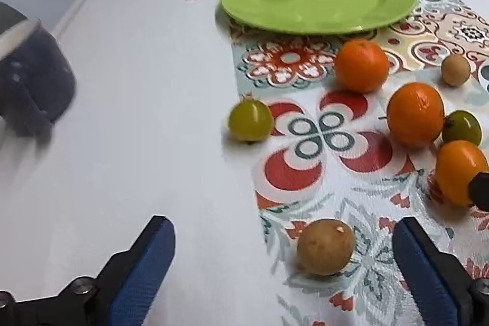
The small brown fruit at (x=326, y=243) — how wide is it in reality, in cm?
Roughly 2.6 centimetres
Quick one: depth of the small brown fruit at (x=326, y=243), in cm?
Roughly 13.9 centimetres
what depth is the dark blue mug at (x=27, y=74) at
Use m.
Roughly 0.206 metres
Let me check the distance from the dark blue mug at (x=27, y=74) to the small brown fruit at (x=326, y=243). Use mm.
Roughly 262 millimetres
